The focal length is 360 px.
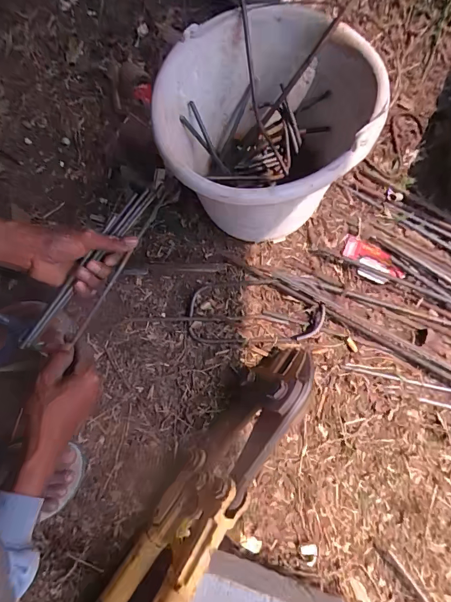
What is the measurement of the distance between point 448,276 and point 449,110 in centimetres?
29.9

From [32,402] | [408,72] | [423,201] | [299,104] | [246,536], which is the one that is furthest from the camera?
[408,72]

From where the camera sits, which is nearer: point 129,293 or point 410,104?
point 129,293

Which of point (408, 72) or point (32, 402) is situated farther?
point (408, 72)

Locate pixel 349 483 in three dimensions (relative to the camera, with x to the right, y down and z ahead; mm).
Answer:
(165, 245, 477)

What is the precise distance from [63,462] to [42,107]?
586mm

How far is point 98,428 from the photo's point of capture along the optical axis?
500mm

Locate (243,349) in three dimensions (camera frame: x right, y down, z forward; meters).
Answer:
(0.025, 0.072, 0.535)

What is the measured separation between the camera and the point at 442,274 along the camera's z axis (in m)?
0.561

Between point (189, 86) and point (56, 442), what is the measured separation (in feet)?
1.547

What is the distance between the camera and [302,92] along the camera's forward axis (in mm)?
523

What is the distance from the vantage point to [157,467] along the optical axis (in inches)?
19.30

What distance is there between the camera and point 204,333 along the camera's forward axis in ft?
1.774

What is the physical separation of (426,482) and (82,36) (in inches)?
36.16

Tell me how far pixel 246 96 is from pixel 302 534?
1.993 feet

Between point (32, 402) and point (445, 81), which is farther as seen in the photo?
point (445, 81)

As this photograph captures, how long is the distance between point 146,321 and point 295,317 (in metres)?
0.227

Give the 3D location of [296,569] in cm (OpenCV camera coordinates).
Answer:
(8.8, 33.7, 44.2)

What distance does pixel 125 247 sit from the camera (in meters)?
0.451

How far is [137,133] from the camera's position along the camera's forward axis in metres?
0.611

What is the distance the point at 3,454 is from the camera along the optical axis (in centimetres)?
48.5

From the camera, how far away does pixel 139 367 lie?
524mm

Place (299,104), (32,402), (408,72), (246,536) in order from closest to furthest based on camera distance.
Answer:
(32,402), (246,536), (299,104), (408,72)
